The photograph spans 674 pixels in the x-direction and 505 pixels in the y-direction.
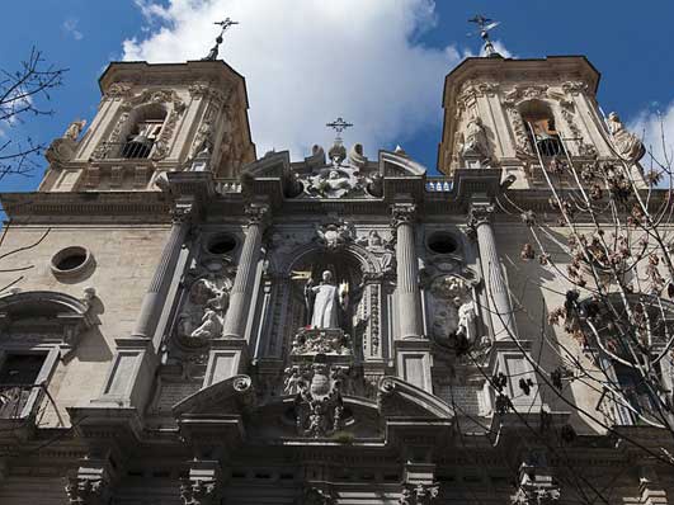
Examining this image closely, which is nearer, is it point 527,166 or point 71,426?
point 71,426

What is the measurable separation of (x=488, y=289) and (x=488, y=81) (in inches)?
484

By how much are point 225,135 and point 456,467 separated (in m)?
16.3

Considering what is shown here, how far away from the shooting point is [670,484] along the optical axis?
11.0 m

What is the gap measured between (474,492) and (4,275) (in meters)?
12.1

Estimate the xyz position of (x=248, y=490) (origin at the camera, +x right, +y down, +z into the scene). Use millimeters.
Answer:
(-1503, 4026, 11418)

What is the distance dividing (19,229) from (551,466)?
1436 cm

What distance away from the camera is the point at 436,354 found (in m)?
13.7

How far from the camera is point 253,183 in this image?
17.5m

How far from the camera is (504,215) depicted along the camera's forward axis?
17378mm

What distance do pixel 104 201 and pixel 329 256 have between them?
21.5 feet

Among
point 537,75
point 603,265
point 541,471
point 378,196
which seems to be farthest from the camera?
point 537,75

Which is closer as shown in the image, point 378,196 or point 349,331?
point 349,331

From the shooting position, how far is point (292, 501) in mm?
11166

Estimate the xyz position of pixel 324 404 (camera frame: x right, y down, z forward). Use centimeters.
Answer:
(-23, 271, 1205)

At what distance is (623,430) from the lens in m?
11.3

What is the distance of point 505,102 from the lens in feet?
76.1

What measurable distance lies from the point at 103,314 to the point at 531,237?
1039cm

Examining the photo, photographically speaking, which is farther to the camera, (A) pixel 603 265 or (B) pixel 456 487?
(B) pixel 456 487

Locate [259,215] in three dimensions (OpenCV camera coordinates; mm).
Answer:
(-1931, -934, 16834)

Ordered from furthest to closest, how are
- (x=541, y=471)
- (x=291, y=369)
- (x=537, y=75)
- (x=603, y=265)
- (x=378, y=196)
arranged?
(x=537, y=75), (x=378, y=196), (x=291, y=369), (x=541, y=471), (x=603, y=265)

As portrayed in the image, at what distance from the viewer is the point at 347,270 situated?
16.5 meters

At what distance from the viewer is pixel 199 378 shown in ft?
44.1
